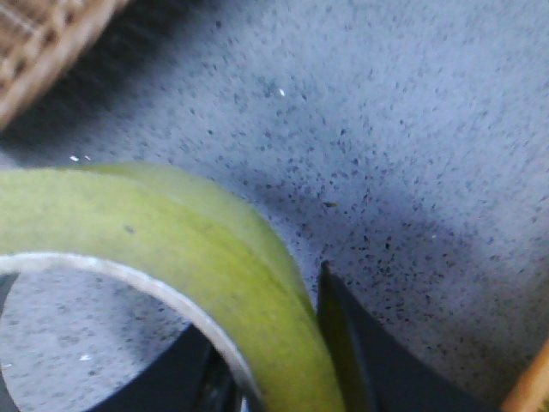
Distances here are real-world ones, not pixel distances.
The point at [145, 107] and the point at [330, 165] sit about 9.6 centimeters from each other.
The distance separating the point at [125, 169] and the point at [219, 153] is roughly 11.6 centimeters.
In camera coordinates, the point at [125, 169] has a depth of 9.3 centimeters.
The straight-line distance between the point at [483, 397] and the point at [27, 215] is 21.6 centimeters.
The image puts the point at [219, 153] at a depth of 20.8 centimeters.
